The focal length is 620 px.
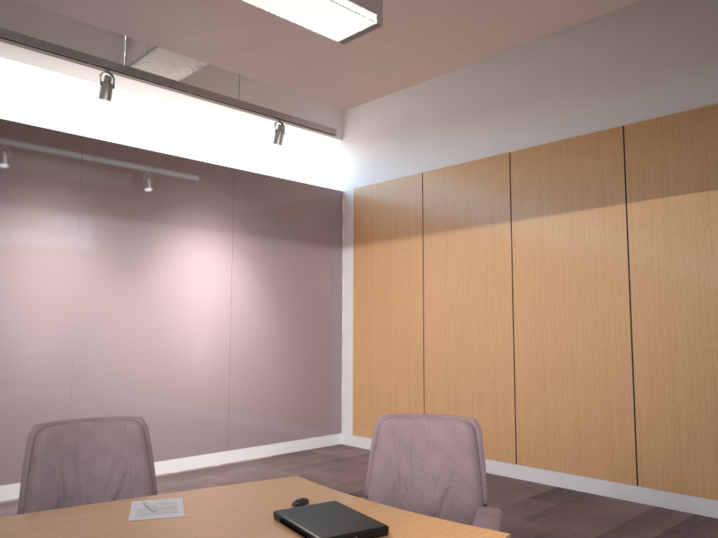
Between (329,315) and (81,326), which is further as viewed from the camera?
(329,315)

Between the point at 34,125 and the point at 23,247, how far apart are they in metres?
1.19

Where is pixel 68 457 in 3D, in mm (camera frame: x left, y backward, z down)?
(1204, -2576, 780)

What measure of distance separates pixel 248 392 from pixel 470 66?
13.4ft

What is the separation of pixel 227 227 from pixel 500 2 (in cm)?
391

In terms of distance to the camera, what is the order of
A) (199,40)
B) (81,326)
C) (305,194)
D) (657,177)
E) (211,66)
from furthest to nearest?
(305,194) → (211,66) → (81,326) → (657,177) → (199,40)

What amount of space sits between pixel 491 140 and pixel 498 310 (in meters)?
1.67

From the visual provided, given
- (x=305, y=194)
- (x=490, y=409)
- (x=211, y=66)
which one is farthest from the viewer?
(x=305, y=194)

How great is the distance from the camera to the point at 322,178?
25.8 ft

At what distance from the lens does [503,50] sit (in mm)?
3910

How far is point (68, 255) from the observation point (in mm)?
5332

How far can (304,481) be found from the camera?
2.44 metres

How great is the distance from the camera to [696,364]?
4633mm

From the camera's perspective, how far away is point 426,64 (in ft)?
13.5

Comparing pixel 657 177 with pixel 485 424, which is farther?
pixel 485 424

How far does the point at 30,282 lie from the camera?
16.8 feet

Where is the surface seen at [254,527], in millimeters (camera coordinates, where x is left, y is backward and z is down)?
(313, -1867, 778)

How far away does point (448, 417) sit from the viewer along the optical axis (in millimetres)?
2856

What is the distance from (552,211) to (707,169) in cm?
128

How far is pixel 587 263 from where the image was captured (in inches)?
209

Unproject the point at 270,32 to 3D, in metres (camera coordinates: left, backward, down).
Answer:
(0.53, -3.68, -1.40)

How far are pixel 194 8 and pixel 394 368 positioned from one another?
4.43m

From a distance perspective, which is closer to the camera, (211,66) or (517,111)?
(517,111)
